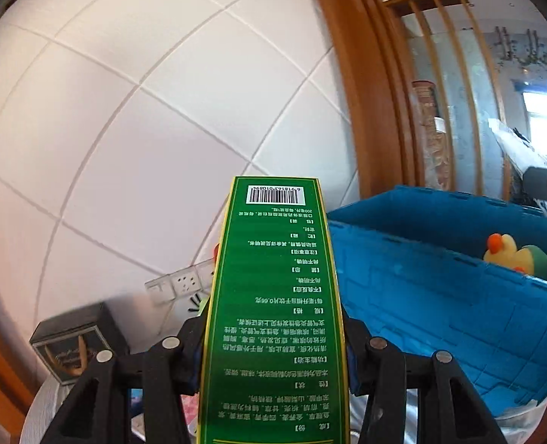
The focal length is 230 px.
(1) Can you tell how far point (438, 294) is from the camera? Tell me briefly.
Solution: Along the camera's viewing axis, point (438, 294) is 23.6 centimeters out.
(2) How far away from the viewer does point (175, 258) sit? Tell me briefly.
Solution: The camera sees point (175, 258) at a depth of 62.3 centimeters.
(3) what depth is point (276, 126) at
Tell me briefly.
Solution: The camera sees point (276, 126) at a depth of 73.3 centimeters.
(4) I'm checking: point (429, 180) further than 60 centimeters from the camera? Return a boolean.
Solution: True
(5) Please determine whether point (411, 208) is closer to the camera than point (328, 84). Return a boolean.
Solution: True
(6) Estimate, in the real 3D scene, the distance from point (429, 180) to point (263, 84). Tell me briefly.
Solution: From point (429, 180) to point (263, 84) it is 98.8 centimeters.
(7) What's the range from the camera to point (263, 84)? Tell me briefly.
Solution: The image puts point (263, 84) at a depth of 68.2 centimeters.
